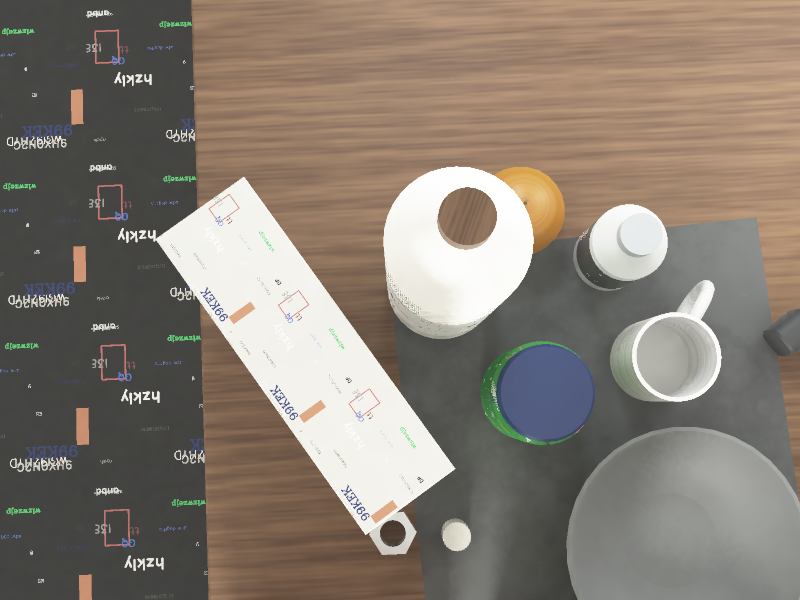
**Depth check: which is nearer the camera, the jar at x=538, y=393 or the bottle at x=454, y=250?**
the bottle

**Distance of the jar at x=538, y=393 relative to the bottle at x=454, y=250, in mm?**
approx. 199mm

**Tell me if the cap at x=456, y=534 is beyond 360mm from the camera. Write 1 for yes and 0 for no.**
1

